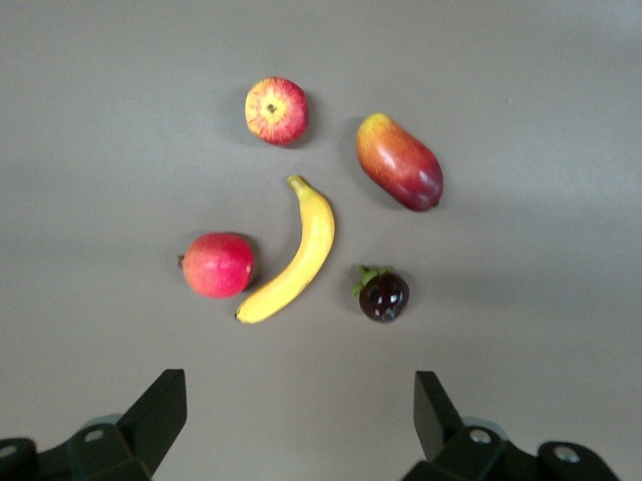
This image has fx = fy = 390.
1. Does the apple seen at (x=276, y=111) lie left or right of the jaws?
Left.
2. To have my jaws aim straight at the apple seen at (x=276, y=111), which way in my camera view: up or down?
Up.
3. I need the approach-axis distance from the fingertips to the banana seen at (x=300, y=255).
29.5 cm.
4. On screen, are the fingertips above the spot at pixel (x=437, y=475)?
Yes.
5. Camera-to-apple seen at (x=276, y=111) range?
40.2 cm.
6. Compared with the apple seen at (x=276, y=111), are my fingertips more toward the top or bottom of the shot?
Bottom.
